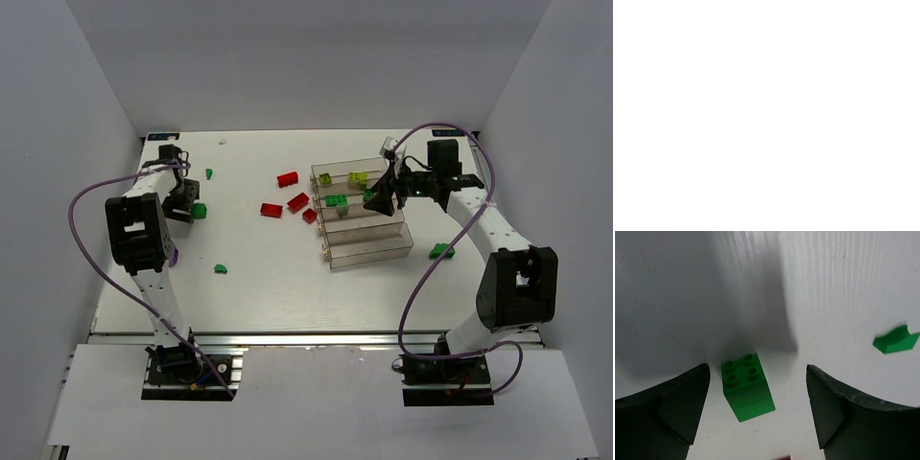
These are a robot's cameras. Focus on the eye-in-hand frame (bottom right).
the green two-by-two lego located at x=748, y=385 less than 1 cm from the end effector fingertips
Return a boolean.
false
